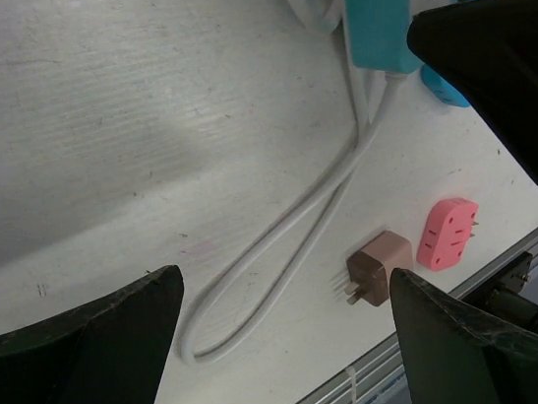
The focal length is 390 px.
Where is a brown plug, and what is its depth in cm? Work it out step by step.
Pixel: (378, 279)
Edges: (348, 302), (402, 236)
Span in the image = √((402 - 348)² + (302 - 236)²) = 85 px
Physical span ≈ 6.4 cm
Depth = focal length × physical span / span in the image = 390 × 6.4 / 85 = 29.4 cm
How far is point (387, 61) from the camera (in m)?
0.188
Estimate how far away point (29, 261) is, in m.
0.161
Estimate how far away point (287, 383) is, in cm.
31.6
